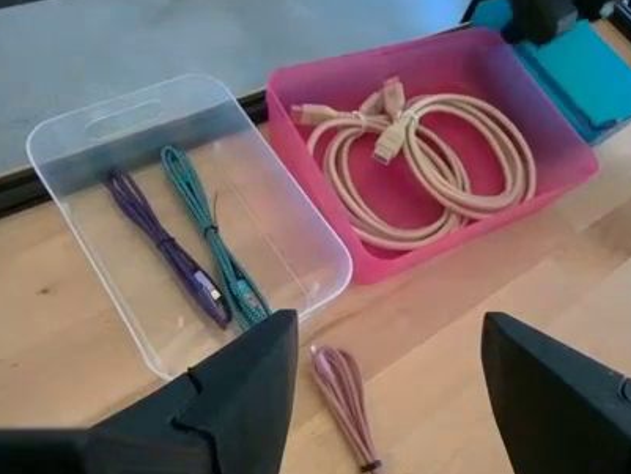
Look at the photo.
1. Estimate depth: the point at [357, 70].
Somewhere near 46.3 centimeters.
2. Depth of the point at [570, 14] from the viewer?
The camera is 40.9 centimeters from the point at [570, 14].
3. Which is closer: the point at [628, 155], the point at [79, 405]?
the point at [79, 405]
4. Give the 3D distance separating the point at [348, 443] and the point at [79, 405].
About 18.1 centimeters apart.
